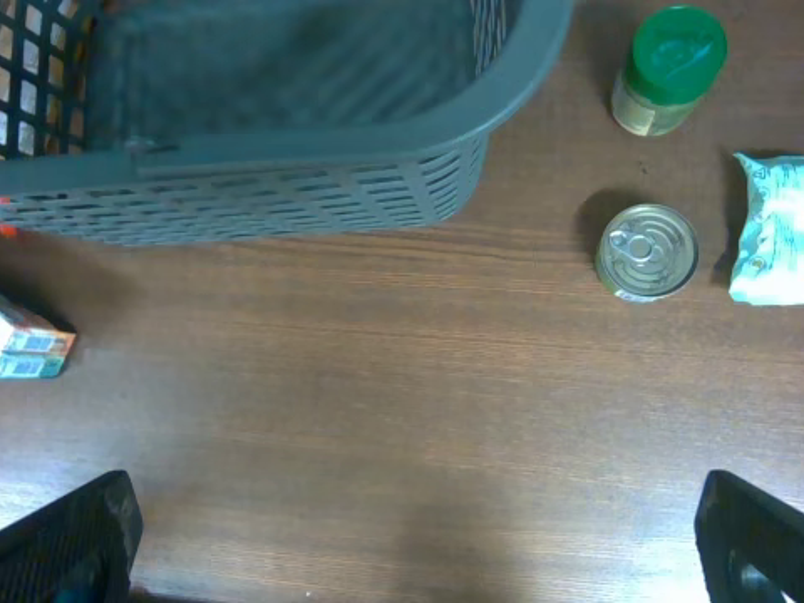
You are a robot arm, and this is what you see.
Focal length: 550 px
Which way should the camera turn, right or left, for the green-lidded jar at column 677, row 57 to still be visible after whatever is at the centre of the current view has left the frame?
Right.

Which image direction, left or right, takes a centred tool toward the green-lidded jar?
Right.

